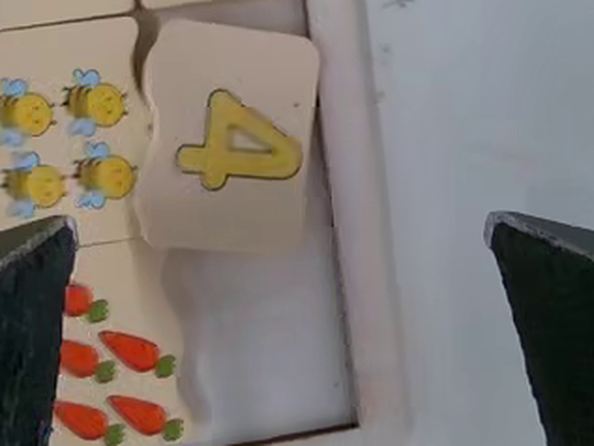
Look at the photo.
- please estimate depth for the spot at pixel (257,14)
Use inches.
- 4.7 inches
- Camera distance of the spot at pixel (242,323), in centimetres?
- 12.8 centimetres
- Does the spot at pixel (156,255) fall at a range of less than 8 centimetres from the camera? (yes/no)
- no
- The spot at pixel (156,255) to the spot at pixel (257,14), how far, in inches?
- 1.7 inches
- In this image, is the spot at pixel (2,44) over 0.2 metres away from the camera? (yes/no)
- no
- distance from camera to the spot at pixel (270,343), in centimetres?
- 13.0 centimetres
